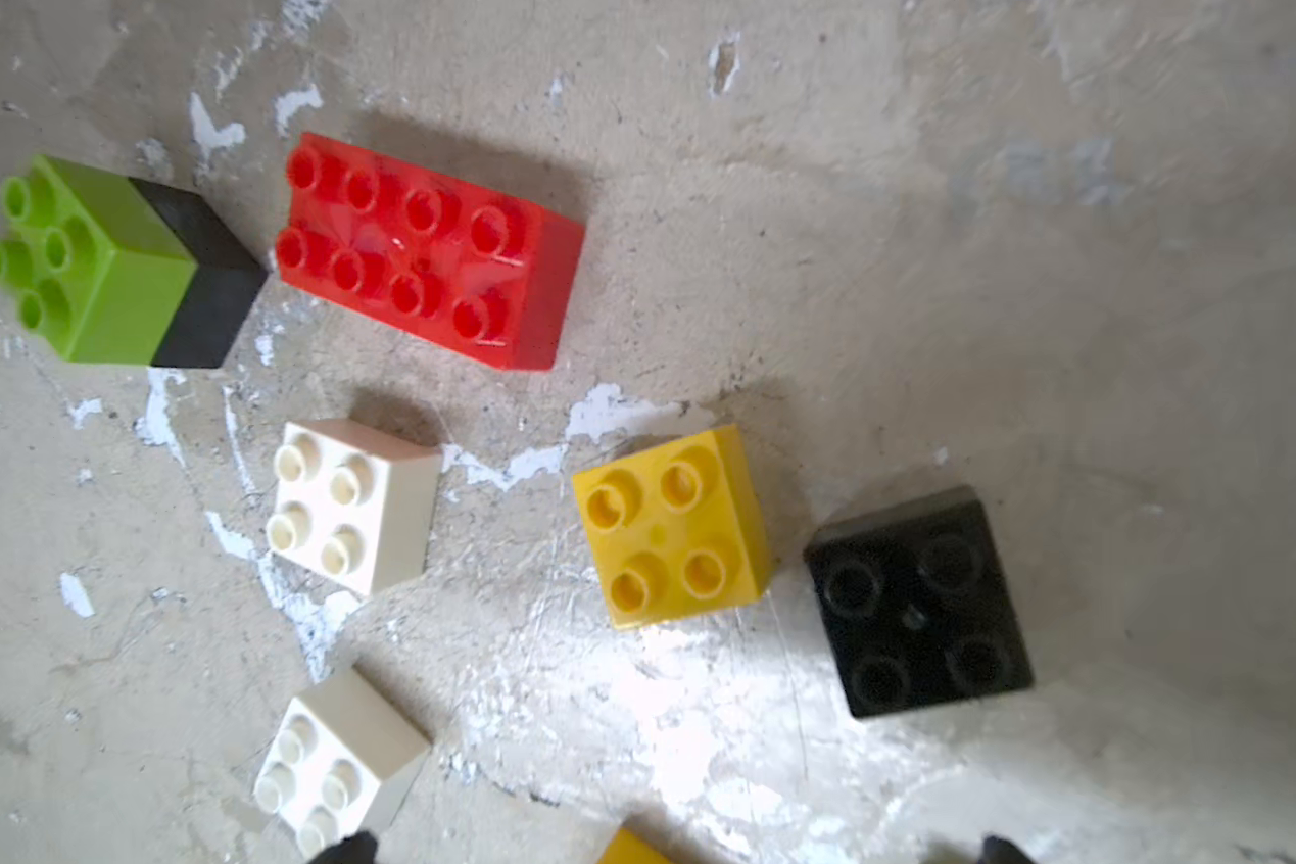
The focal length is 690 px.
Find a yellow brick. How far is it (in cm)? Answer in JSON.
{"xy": [670, 510], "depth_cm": 13.4}
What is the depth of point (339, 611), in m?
0.193
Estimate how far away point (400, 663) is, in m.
0.188
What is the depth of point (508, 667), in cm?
17.6
